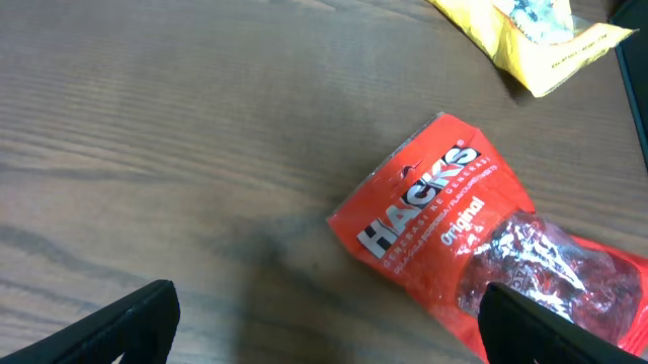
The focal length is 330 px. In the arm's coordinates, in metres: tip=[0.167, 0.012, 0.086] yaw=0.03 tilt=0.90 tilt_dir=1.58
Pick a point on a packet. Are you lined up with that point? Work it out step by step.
Packet: at (437, 221)
Spot straight below the gripper: (318, 317)
Gap right in the picture ~ 0.063 m
Gap up in the picture ~ 0.047 m
Picture right, in the arm's axes = (cos(yaw), sin(yaw)) = (cos(0.03), sin(0.03)) = (1.000, 0.030)
Picture up, in the arm's axes = (-sin(yaw), cos(yaw)) = (-0.030, 1.000)
Move = gap right * picture right + gap up * picture up = 0.063 * (1.000, 0.030) + 0.047 * (-0.030, 1.000) = (0.062, 0.049) m
Goal = tip + move = (0.167, 0.012) + (0.062, 0.049) = (0.229, 0.061) m
Distance to move = sqrt(0.062**2 + 0.049**2) = 0.079 m
Lined up (within 0.02 m)? 0.079 >= 0.02, so no
